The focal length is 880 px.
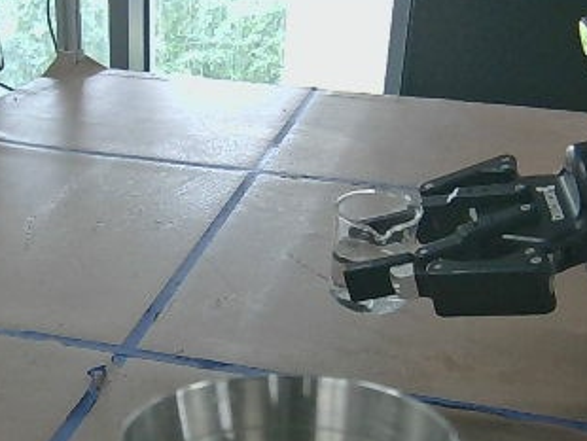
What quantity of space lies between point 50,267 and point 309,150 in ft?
1.35

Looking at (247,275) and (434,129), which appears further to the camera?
(434,129)

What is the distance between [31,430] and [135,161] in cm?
50.1

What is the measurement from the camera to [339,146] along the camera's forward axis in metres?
1.06

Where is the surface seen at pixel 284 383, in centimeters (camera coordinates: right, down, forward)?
(-0.2, 4.5, 24.3)

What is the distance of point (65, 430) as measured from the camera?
0.51 meters

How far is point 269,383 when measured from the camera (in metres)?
0.24

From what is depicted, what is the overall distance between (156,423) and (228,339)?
1.297 feet

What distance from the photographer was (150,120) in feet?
3.67

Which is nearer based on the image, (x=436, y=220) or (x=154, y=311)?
(x=436, y=220)

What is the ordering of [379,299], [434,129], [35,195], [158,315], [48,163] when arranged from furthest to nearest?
1. [434,129]
2. [48,163]
3. [35,195]
4. [158,315]
5. [379,299]

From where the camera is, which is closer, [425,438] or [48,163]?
[425,438]

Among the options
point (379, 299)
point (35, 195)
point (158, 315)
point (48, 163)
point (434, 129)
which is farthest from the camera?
point (434, 129)

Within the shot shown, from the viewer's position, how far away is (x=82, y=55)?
1329 mm

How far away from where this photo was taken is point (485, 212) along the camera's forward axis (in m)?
0.48

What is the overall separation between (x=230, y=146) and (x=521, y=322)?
46.8 centimetres

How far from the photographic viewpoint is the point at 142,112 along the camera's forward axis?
1146 millimetres

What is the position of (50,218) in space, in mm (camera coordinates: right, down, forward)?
(-224, -2, 799)

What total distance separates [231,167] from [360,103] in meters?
0.34

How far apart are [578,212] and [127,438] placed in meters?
0.30

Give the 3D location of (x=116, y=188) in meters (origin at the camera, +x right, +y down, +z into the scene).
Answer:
(-0.179, -0.033, 0.881)

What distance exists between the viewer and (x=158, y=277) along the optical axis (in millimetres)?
701

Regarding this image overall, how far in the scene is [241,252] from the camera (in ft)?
2.49
